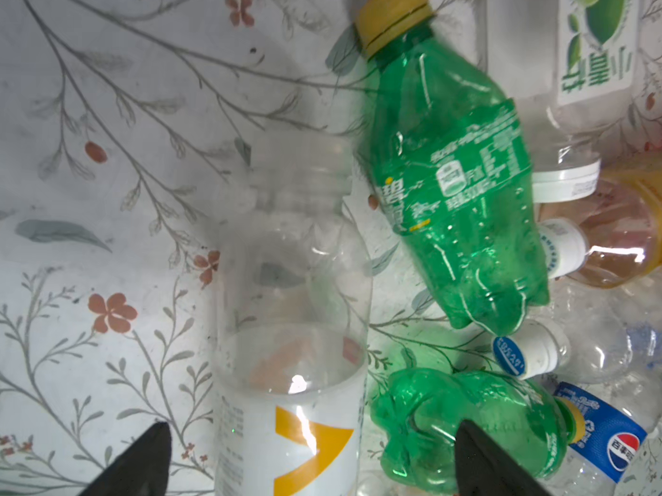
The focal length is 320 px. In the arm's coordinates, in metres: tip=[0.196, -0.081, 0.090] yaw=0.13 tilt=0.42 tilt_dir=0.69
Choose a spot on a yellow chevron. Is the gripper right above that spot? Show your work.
Yellow chevron: pixel (332, 444)
Spot straight below the gripper: (286, 394)
Error right in the picture ≈ 0.016 m
Error up in the picture ≈ -0.021 m
Picture right, in the arm's axes = (cos(yaw), sin(yaw)) = (cos(0.13), sin(0.13)) = (0.992, 0.130)
Picture up, in the arm's axes = (-sin(yaw), cos(yaw)) = (-0.130, 0.992)
Move = error right × picture right + error up × picture up = 0.016 × (0.992, 0.130) + (-0.021) × (-0.130, 0.992) = (0.019, -0.019) m
New position = tip + move = (0.196, -0.081) + (0.019, -0.019) = (0.215, -0.100) m
Length of the move = √(0.019² + (-0.019)²) = 0.027 m
Lined up (within 0.02 m)? 0.027 ≥ 0.02, so no
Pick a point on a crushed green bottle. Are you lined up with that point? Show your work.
Crushed green bottle: pixel (423, 417)
Spot straight below the gripper: (286, 394)
Error right in the picture ≈ 0.078 m
Error up in the picture ≈ -0.043 m
Picture right, in the arm's axes = (cos(yaw), sin(yaw)) = (cos(0.13), sin(0.13)) = (0.992, 0.130)
Picture up, in the arm's axes = (-sin(yaw), cos(yaw)) = (-0.130, 0.992)
Move = error right × picture right + error up × picture up = 0.078 × (0.992, 0.130) + (-0.043) × (-0.130, 0.992) = (0.083, -0.033) m
New position = tip + move = (0.196, -0.081) + (0.083, -0.033) = (0.279, -0.114) m
Length of the move = √(0.083² + (-0.033)²) = 0.089 m
Lined up (within 0.02 m)? 0.089 ≥ 0.02, so no
